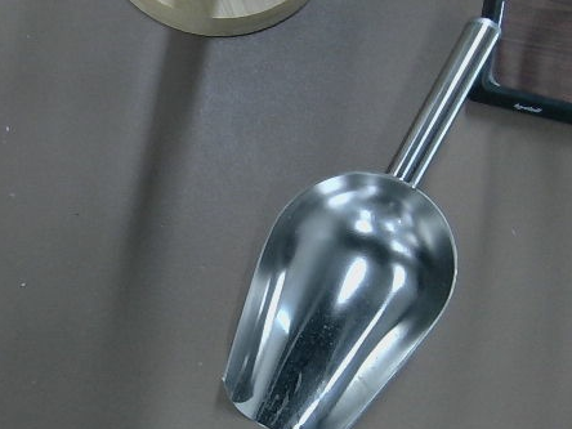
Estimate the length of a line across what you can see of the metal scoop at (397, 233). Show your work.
Physical size ≈ 8.5 cm
Edges: (308, 188), (455, 262)
Size in pixels = √((455 − 308)² + (262 − 188)²) = 165 px
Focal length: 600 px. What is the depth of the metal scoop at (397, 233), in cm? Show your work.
Depth = focal length × physical size / size in pixels = 600 × 8.5 / 165 = 30.9 cm
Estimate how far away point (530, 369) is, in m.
0.34
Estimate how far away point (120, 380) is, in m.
0.34
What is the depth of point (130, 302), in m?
0.34
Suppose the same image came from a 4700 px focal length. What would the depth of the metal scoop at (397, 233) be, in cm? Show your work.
Depth = focal length × physical size / size in pixels = 4700 × 8.5 / 165 = 242.1 cm
